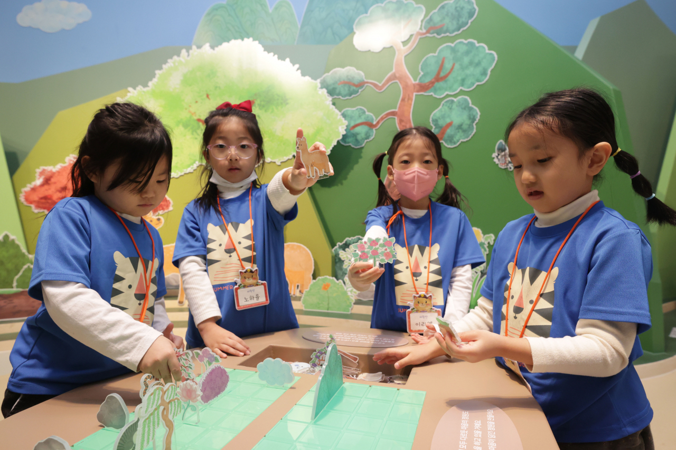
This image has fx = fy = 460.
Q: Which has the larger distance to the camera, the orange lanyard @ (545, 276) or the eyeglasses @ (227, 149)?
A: The eyeglasses.
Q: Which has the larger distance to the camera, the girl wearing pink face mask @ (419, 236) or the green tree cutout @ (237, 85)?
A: The green tree cutout.
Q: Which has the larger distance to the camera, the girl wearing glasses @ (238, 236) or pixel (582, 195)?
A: The girl wearing glasses @ (238, 236).
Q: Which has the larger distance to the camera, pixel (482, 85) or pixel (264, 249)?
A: Pixel (482, 85).
